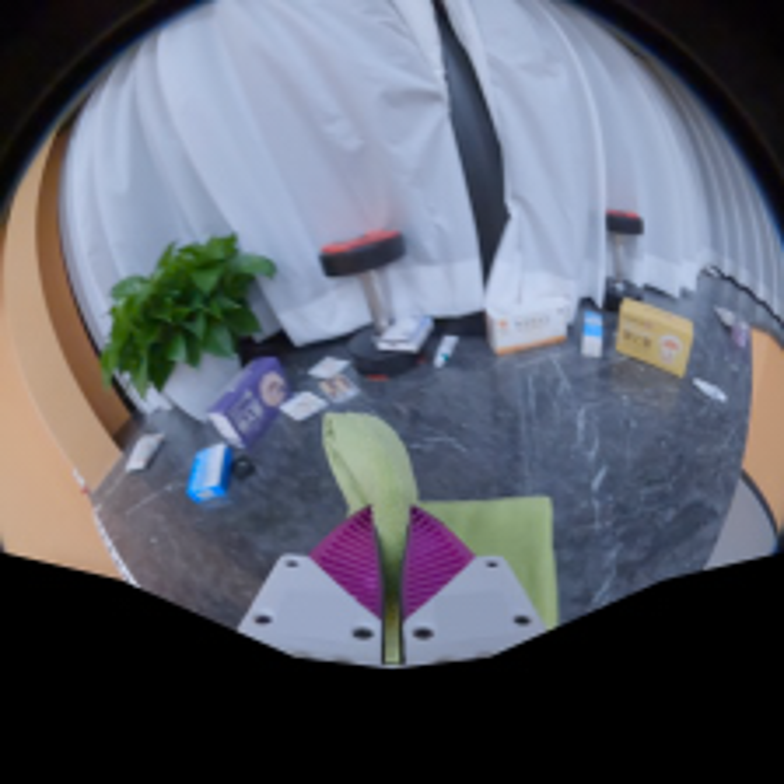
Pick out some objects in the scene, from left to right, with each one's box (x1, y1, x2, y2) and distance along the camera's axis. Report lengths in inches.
1. green potted plant: [102, 234, 276, 420]; 17.8 in
2. white packet: [126, 434, 164, 472]; 22.4 in
3. blue box: [186, 444, 231, 504]; 17.7 in
4. purple box: [206, 357, 287, 448]; 21.4 in
5. black round object: [231, 455, 256, 480]; 18.5 in
6. black round object: [318, 231, 406, 276]; 18.8 in
7. red and black stool: [318, 231, 420, 378]; 18.8 in
8. black round object: [346, 329, 420, 378]; 23.2 in
9. white tube: [434, 336, 458, 368]; 25.0 in
10. white and orange box: [486, 298, 570, 357]; 21.7 in
11. blue and white box: [581, 312, 602, 357]; 20.4 in
12. red and black stool: [602, 210, 644, 312]; 18.8 in

